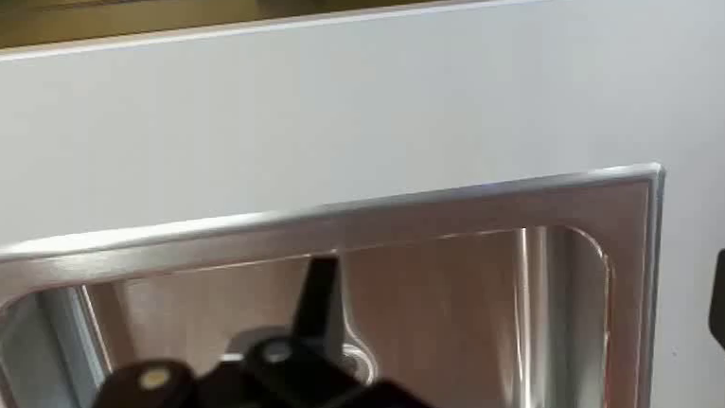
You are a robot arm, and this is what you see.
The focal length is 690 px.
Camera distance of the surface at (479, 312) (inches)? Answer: The depth is 22.5in.
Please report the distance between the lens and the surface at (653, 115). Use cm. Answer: Around 42.5cm.
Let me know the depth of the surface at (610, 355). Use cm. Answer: The camera is 49.6cm from the surface at (610, 355).
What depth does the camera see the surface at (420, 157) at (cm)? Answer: 43.1cm.
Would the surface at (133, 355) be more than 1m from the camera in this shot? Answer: no
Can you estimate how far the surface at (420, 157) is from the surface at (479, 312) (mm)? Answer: ~195mm
